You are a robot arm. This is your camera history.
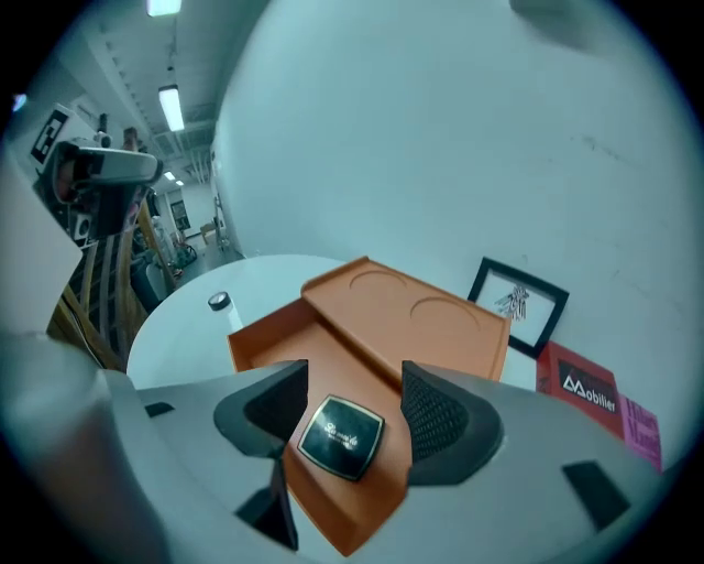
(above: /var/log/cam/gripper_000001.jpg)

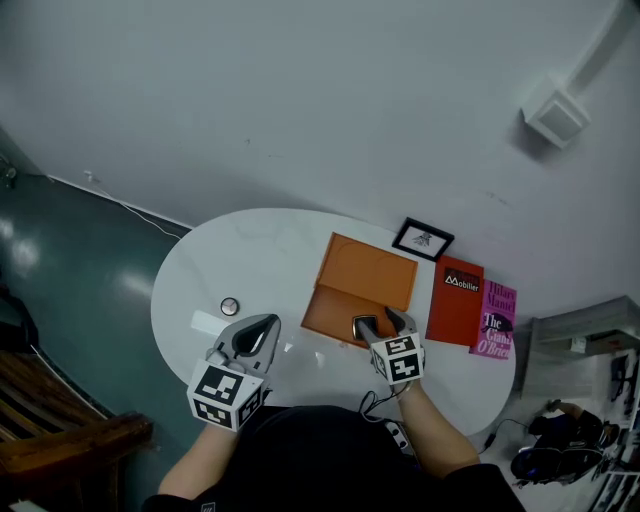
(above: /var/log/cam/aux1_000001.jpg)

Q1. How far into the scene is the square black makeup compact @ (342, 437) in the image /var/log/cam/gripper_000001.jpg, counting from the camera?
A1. 119 millimeters.

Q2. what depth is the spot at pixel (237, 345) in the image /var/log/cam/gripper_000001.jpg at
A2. 186 millimeters.

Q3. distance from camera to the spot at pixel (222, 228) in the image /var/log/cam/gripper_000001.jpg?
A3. 2987 millimeters.

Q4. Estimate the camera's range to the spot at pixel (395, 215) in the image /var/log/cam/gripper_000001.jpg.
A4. 331 millimeters.

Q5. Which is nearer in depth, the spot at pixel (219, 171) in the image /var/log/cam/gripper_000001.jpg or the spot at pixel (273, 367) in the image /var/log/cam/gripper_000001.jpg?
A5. The spot at pixel (273, 367) in the image /var/log/cam/gripper_000001.jpg.

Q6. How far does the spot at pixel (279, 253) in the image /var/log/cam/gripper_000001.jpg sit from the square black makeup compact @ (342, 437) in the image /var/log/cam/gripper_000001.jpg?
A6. 984 millimeters.

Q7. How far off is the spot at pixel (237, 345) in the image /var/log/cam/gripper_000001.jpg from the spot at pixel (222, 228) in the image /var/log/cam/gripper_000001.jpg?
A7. 4053 millimeters.

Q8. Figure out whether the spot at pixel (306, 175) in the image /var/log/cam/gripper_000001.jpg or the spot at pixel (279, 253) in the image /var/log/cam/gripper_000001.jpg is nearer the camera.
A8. The spot at pixel (306, 175) in the image /var/log/cam/gripper_000001.jpg.

